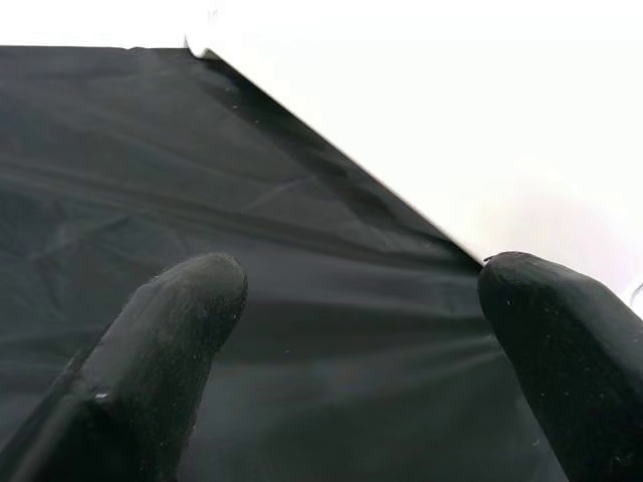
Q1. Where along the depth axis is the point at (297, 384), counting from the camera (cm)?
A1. approx. 19 cm

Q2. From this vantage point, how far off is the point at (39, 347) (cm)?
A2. approx. 18 cm

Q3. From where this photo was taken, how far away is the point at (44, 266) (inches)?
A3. approx. 8 in

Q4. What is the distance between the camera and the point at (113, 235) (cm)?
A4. approx. 23 cm

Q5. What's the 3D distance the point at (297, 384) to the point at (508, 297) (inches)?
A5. approx. 5 in

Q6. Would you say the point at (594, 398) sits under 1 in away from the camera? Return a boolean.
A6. false

